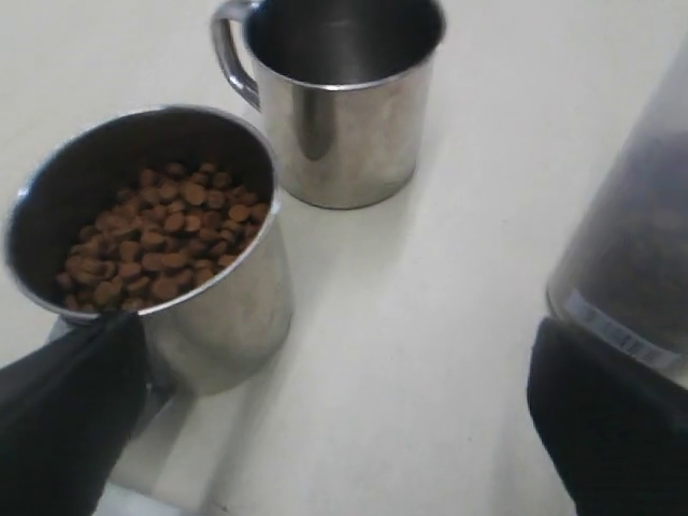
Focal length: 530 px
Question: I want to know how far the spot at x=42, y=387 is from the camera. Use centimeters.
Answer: 7.3 cm.

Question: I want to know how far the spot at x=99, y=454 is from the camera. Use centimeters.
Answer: 7.3 cm.

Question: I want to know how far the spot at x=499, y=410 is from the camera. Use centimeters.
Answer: 10.5 cm.

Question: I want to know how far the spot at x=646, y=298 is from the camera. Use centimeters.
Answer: 15.8 cm.

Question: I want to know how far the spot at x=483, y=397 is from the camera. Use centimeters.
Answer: 11.3 cm.

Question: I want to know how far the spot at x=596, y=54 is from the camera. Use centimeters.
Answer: 29.9 cm.

